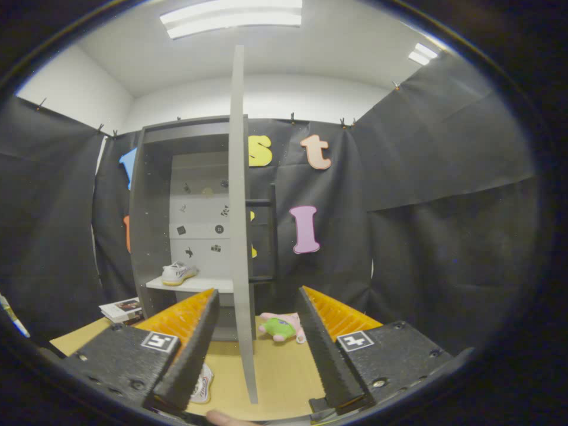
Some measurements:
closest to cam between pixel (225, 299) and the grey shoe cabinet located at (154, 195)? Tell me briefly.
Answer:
Should be the grey shoe cabinet located at (154, 195).
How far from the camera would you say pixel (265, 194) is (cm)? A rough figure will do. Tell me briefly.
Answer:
It's about 113 cm away.
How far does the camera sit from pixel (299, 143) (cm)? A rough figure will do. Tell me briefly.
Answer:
Its depth is about 117 cm.
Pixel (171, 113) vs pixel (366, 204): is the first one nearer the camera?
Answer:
No
